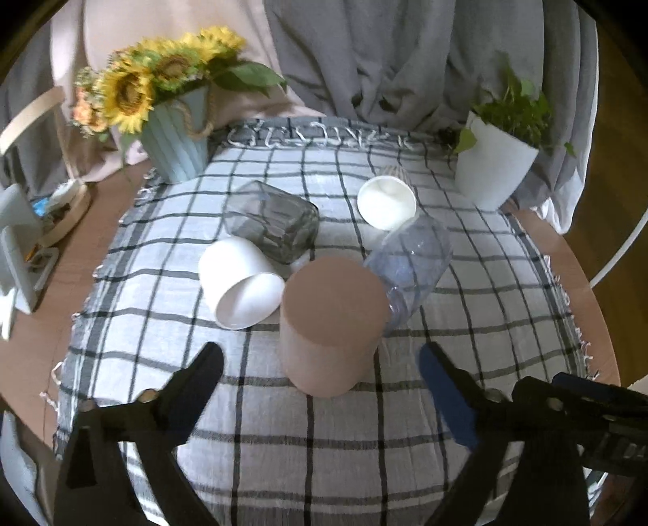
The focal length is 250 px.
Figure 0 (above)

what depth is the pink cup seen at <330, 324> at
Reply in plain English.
Around 12.0 cm.
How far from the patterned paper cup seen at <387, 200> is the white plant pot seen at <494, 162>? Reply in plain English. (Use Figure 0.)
Looks like 21.3 cm.
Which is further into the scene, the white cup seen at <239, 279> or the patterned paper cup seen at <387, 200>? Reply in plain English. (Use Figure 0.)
I think the patterned paper cup.
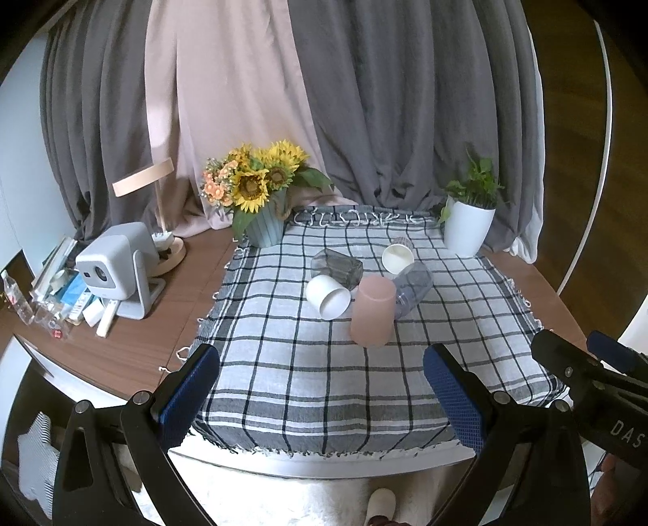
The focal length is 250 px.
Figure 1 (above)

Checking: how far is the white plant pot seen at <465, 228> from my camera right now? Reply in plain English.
Roughly 55.1 cm.
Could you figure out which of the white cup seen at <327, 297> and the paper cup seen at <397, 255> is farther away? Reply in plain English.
the paper cup
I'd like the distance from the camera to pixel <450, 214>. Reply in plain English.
I'd estimate 56.9 cm.
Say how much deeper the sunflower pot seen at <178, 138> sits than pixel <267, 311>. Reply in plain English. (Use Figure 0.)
Around 6.4 cm, I think.
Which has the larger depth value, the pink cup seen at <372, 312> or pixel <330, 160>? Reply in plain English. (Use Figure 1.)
The more distant is pixel <330, 160>.
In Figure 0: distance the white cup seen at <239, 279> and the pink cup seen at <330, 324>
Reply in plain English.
approx 9.0 cm
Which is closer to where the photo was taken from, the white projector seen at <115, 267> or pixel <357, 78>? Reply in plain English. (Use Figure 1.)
The white projector seen at <115, 267>, by the look of it.
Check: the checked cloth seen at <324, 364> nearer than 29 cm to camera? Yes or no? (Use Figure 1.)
No.
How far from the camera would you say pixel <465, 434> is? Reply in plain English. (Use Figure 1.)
6.3 cm or so.
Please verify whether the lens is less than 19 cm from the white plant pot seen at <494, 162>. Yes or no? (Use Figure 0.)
No.
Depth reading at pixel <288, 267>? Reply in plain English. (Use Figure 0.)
It's roughly 26.8 cm from the lens.
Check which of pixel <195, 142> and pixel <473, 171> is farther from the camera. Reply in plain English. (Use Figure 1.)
It would be pixel <195, 142>.
